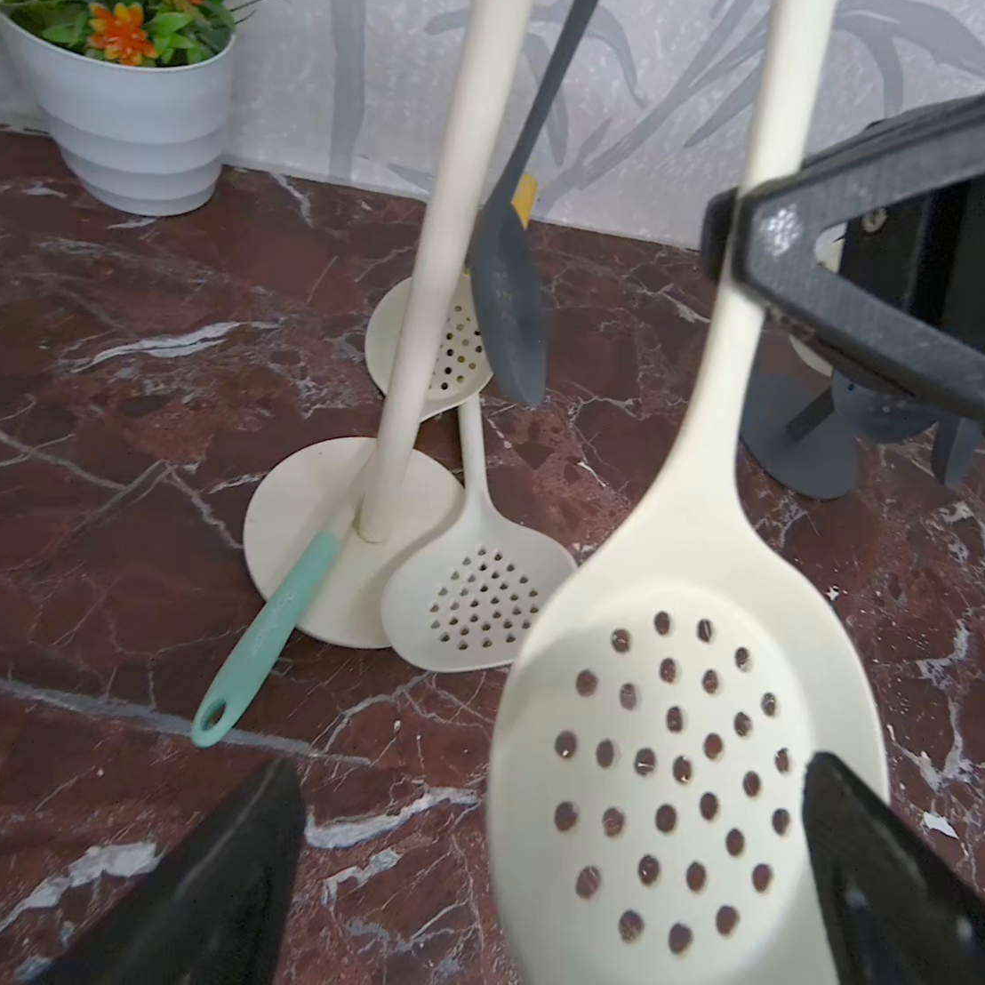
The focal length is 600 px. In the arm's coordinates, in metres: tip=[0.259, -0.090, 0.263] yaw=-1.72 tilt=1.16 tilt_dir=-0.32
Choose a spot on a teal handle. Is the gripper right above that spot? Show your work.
Teal handle: pixel (254, 657)
Going straight down, the gripper lands at: (503, 816)
Gap right in the image ≈ -0.070 m
Gap up in the image ≈ 0.085 m
Image right, in the arm's axes = (cos(yaw), sin(yaw)) = (cos(-1.72), sin(-1.72)) = (-0.149, -0.989)
Image up, in the arm's axes = (-sin(yaw), cos(yaw)) = (0.989, -0.149)
Move = gap right × image right + gap up × image up = -0.070 × (-0.149, -0.989) + 0.085 × (0.989, -0.149) = (0.094, 0.057) m
Target = tip + move = (0.259, -0.090) + (0.094, 0.057) = (0.353, -0.033) m
Length of the move = √(0.094² + 0.057²) = 0.110 m
Lined up (within 0.02 m)? 0.110 ≥ 0.02, so no
